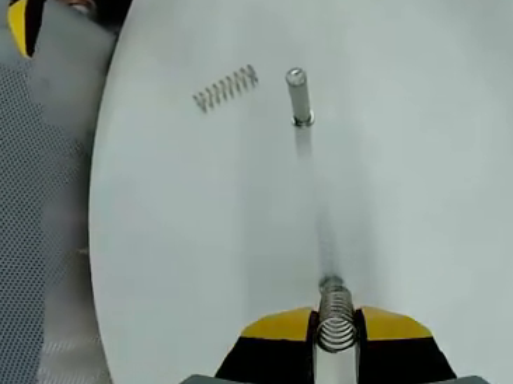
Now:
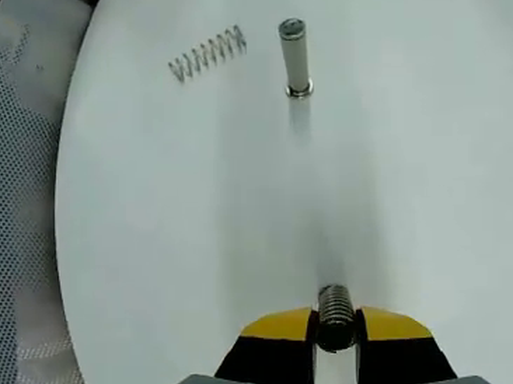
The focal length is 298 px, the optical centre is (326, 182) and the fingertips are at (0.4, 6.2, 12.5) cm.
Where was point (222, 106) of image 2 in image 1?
[240, 134]
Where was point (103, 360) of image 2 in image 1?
[128, 353]
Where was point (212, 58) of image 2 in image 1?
[229, 92]
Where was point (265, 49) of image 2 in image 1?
[273, 86]
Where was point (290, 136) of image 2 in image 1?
[296, 160]
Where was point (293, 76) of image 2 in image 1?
[298, 109]
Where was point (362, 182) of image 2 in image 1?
[361, 198]
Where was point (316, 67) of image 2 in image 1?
[318, 101]
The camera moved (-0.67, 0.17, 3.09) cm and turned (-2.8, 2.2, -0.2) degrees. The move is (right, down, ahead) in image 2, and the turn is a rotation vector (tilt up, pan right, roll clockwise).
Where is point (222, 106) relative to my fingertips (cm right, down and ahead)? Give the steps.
Match in image 1: (240, 134)
Lens distortion: too large to triangulate
Depth ≈ 16.6 cm
Right of the camera ≈ -6.1 cm
Down from the camera ≈ -4.5 cm
Offset = (right, down, depth) - fingertips = (-6.1, -4.5, 16.6) - (0.4, 6.2, 12.5) = (-6.5, -10.7, 4.1) cm
Between the fingers? no
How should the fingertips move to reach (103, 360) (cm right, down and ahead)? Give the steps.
Match in image 1: (128, 353)
Lens distortion: too large to triangulate
Depth ≈ 13.1 cm
Right of the camera ≈ -15.1 cm
Down from the camera ≈ 12.1 cm
Offset = (right, down, depth) - fingertips = (-15.1, 12.1, 13.1) - (0.4, 6.2, 12.5) = (-15.5, 5.9, 0.6) cm
Between the fingers? no
